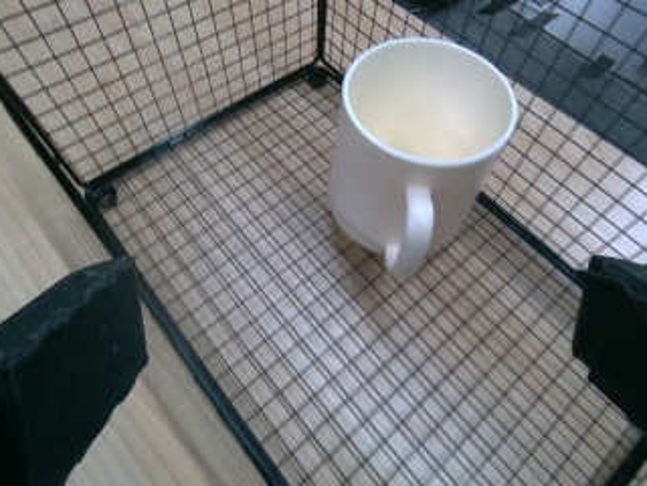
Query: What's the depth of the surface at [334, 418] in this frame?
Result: From where the picture was taken, the surface at [334, 418] is about 22.2 cm away.
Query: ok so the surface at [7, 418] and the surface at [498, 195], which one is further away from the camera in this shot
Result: Of the surface at [7, 418] and the surface at [498, 195], the more remote from the camera is the surface at [498, 195].
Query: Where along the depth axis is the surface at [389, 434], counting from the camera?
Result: In camera coordinates, the surface at [389, 434] has a depth of 22.0 cm.
